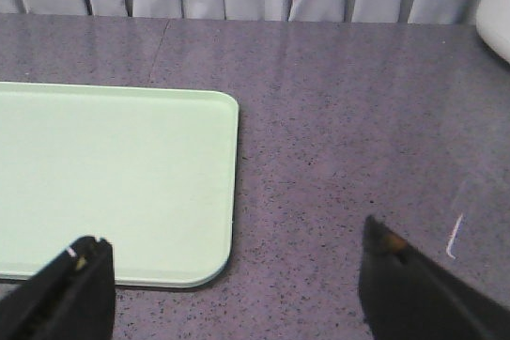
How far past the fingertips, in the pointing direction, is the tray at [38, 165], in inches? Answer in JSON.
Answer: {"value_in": 11.9}
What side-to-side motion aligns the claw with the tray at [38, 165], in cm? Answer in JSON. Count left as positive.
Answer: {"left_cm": 18.1}
